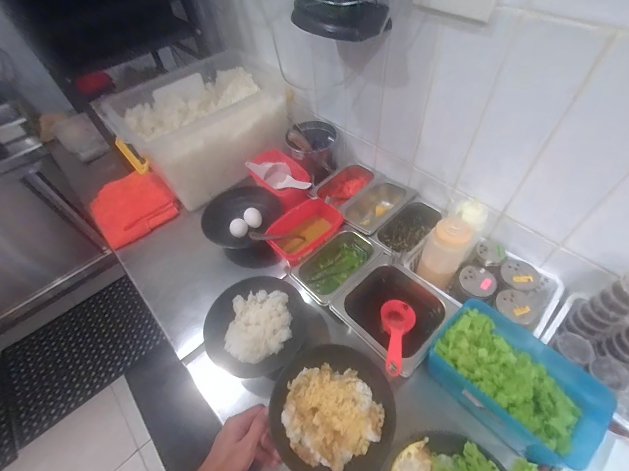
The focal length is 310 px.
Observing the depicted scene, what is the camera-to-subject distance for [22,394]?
4.440ft

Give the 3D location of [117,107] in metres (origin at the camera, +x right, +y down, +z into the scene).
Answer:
(-0.484, -0.316, 0.764)

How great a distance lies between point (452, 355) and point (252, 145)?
66.2 cm

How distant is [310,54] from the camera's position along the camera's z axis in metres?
0.715

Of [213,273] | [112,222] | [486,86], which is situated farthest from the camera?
[112,222]

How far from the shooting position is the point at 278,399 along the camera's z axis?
48.7 centimetres

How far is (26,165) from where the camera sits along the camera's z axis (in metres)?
1.078

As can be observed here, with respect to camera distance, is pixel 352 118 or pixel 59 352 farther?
pixel 59 352

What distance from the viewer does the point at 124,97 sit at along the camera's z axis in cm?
77.9

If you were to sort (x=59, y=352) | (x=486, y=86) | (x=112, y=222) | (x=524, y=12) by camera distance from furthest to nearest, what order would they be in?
(x=59, y=352), (x=112, y=222), (x=486, y=86), (x=524, y=12)

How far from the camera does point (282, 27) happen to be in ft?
2.361

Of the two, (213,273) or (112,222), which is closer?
(213,273)

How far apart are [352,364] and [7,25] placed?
1949 mm

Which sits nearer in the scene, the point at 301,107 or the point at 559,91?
the point at 559,91

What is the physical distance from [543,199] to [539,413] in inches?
12.89

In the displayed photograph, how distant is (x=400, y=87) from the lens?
1.968ft

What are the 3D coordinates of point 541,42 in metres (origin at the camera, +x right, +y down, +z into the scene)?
(0.290, -0.247, 0.397)

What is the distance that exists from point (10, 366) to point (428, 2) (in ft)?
6.708

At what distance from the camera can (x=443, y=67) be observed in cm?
51.6

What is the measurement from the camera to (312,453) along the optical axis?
0.450 meters

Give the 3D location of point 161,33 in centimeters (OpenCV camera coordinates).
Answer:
(-40.7, -53.9, 82.7)

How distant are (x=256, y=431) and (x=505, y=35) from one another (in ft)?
2.173

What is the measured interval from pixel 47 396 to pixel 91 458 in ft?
1.173
